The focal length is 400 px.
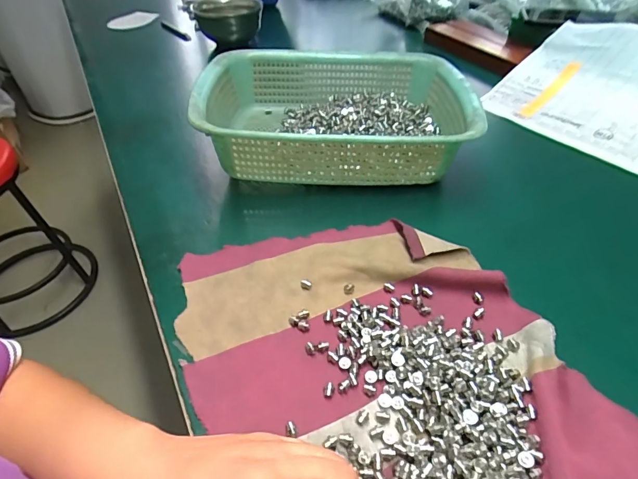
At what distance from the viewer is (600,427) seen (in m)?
0.252

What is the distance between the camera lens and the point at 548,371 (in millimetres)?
278

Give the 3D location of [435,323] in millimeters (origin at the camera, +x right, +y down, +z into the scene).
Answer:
(88, 64, 305)

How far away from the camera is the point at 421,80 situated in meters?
0.504

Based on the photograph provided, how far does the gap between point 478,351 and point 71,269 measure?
152.0cm

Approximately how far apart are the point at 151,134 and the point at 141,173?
9.4cm

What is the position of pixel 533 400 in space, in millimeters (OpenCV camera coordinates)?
(139, 105, 262)

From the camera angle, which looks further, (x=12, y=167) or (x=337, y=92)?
(x=12, y=167)

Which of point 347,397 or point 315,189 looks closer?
point 347,397

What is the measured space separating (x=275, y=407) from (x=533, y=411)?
16.5 centimetres

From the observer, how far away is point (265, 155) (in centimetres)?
40.1

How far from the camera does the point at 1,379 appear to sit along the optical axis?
28.3 cm

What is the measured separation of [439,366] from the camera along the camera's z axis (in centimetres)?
27.1

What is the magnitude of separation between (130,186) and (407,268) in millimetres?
347

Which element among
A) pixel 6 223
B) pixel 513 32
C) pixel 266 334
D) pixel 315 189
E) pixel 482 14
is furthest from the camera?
pixel 6 223

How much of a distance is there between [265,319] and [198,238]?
0.124 meters

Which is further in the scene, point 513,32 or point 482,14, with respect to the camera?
point 482,14

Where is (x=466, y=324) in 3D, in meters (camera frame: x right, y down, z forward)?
(0.111, 0.064, 0.303)

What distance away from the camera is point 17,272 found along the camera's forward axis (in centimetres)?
142.2

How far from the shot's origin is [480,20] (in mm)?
718

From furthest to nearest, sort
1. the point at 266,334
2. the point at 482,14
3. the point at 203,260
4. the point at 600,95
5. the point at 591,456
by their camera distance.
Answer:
the point at 482,14 → the point at 600,95 → the point at 203,260 → the point at 266,334 → the point at 591,456

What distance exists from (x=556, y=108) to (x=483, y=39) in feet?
0.887

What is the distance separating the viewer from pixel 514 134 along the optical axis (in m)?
0.475
